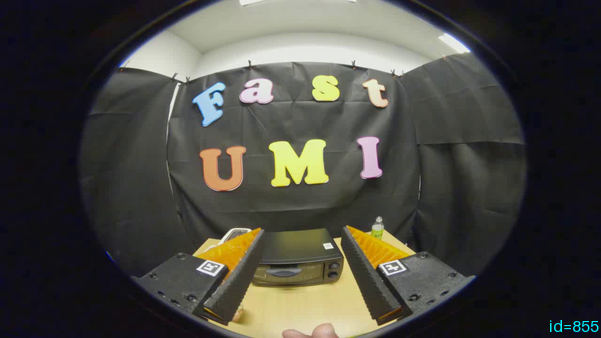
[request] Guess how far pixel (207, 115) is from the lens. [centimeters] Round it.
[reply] The depth is 85 centimeters.
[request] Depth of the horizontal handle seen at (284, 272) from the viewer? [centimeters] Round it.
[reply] Depth: 34 centimeters.
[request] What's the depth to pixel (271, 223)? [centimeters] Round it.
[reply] Somewhere near 89 centimeters.
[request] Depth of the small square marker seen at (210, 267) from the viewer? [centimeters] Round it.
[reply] Depth: 6 centimeters.
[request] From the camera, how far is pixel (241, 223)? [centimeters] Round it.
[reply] It's roughly 86 centimeters from the lens.
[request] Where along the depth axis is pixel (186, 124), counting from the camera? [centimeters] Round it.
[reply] Roughly 82 centimeters.
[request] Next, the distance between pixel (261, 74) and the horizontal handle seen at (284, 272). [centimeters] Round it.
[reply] Estimated: 136 centimeters.
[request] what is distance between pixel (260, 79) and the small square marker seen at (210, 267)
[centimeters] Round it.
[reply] It's about 125 centimeters.
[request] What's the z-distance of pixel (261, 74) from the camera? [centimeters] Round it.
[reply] Pixel (261, 74) sits about 91 centimeters away.
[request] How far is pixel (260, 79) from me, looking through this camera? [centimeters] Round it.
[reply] Maybe 90 centimeters.
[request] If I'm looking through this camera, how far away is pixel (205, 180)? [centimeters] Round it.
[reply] The depth is 84 centimeters.
